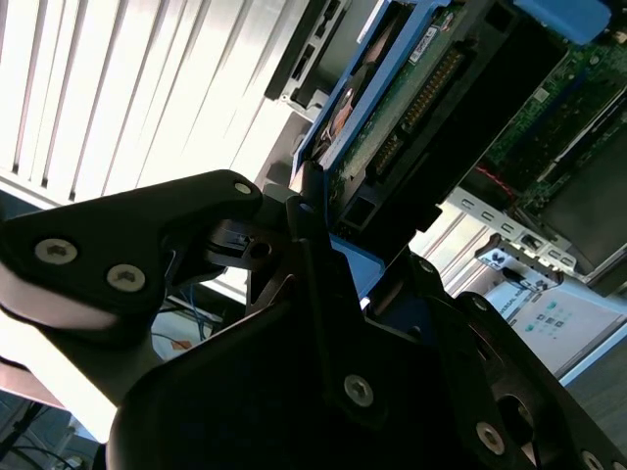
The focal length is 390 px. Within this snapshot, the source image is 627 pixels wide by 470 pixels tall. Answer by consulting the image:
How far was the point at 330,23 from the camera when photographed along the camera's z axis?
0.266m

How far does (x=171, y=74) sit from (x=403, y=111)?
0.416 metres

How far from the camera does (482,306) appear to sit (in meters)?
0.121

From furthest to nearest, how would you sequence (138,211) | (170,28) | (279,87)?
(170,28) > (279,87) > (138,211)

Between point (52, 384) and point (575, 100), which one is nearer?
point (52, 384)

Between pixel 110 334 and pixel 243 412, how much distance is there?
28mm

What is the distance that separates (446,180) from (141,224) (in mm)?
87

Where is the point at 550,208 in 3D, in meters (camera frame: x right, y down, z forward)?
(0.291, -0.030, 0.472)

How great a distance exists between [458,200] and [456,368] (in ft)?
0.855

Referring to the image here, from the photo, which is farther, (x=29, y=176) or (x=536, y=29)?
(x=29, y=176)

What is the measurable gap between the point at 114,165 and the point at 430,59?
0.508m

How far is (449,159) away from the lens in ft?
0.379

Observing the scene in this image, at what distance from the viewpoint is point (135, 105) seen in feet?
1.556

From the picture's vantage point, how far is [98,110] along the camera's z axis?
0.481 meters

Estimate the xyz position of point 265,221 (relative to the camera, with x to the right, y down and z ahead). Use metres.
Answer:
(-0.014, -0.003, 0.115)

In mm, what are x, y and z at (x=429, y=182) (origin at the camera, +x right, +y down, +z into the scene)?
(36, -16, 120)

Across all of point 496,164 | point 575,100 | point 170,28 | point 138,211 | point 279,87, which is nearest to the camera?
point 138,211

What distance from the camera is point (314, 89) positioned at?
0.949 feet

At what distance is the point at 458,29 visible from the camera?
0.335 feet

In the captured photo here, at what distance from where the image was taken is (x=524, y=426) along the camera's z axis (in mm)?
94

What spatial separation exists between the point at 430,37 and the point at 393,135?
3.3cm

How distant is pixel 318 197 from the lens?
13.6 centimetres

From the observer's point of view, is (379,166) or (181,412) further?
(379,166)
